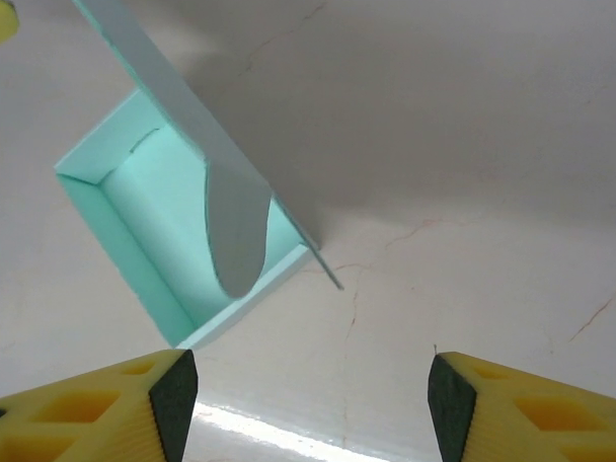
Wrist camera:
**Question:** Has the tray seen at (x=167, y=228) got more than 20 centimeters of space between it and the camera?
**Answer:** yes

